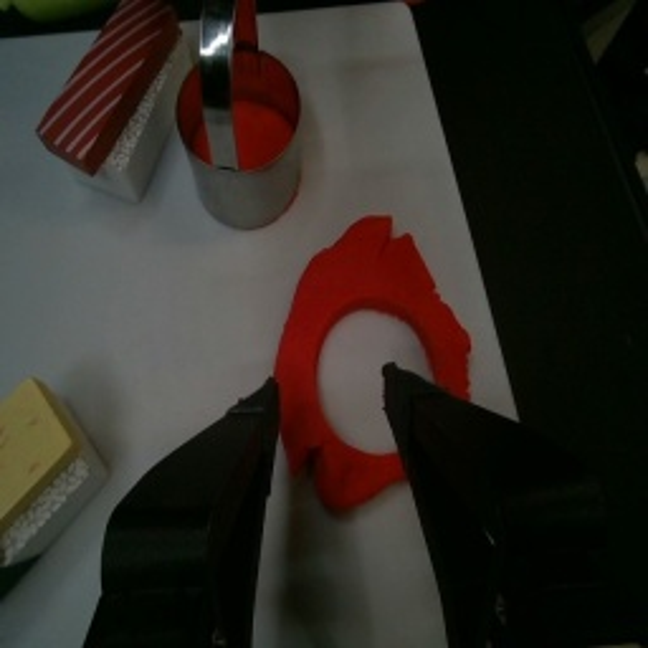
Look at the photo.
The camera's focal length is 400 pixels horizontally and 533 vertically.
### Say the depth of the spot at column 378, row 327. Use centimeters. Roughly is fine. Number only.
19

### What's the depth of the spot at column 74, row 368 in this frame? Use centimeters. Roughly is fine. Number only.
18

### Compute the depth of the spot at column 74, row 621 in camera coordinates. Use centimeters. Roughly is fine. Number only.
15

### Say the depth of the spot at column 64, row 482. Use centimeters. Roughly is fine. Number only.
14

